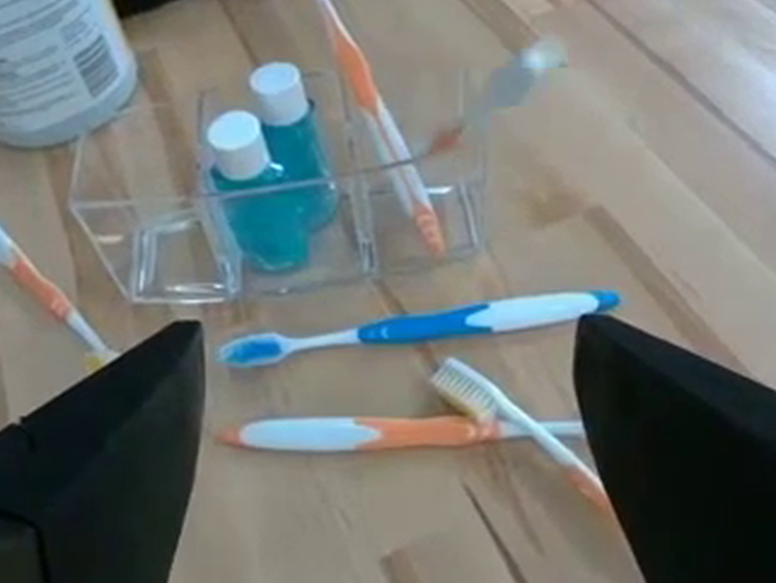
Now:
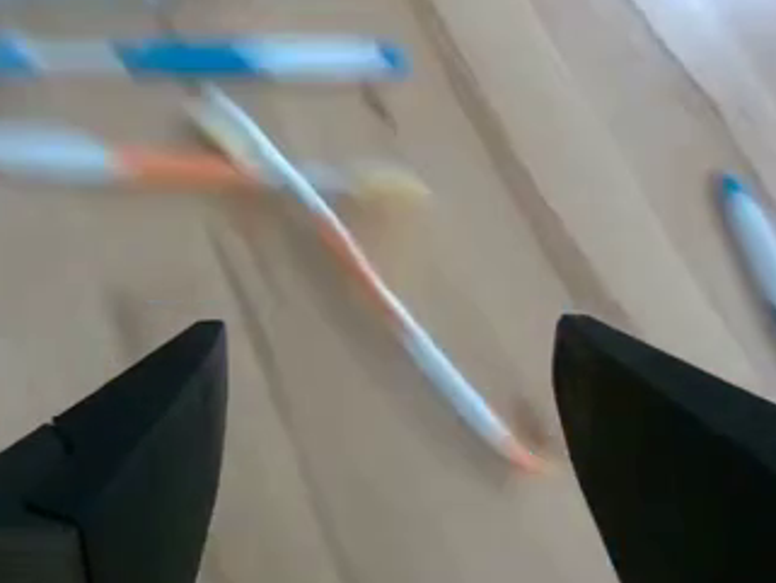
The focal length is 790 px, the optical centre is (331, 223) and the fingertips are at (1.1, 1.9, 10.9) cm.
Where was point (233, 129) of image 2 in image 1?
[468, 386]
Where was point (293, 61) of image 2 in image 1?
[513, 316]
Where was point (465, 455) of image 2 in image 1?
out of view
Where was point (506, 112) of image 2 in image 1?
[728, 334]
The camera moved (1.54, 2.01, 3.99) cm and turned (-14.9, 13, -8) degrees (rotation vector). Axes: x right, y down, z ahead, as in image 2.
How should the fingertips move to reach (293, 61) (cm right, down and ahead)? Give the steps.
Same point in image 1: (513, 316)
Lens distortion: small
With the camera's turn undone = (513, 316) rotated by (14.9, -13, 8) degrees = (330, 121)
Shift in y = 121 - 61 = 60 px
Pixels from centre = 121 - 223 = -102 px
Depth = (focal length * move down - pixels from centre * move ahead) / shift = (790 * 2.01 - (-102) * 3.99) / 60 = (1587.9 - (-406.98)) / 60 = 1994.88 / 60 = 33.2 cm
Right of the camera = (x - centre x) * depth / focal length = (293 - 331) * 33.2 / 790 = -1.6 cm
Down from the camera = (y - centre y) * depth / focal length = (61 - 223) * 33.2 / 790 = -6.8 cm
Offset = (right, down, depth) - fingertips = (-1.6, -6.8, 33.2) - (1.1, 1.9, 10.9) = (-2.7, -8.7, 22.3) cm
Between the fingers? no
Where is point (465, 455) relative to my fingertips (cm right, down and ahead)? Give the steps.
Same point in image 1: out of view, so can't triangulate
Estimated depth ~ 27.5 cm
Right of the camera = (x - centre x) * depth / focal length = (465 - 331) * 27.5 / 790 = 4.7 cm
Down from the camera = (y - centre y) * depth / focal length = (455 - 223) * 27.5 / 790 = 8.1 cm
Offset = (right, down, depth) - fingertips = (4.7, 8.1, 27.5) - (1.1, 1.9, 10.9) = (3.6, 6.2, 16.6) cm
Between the fingers? no
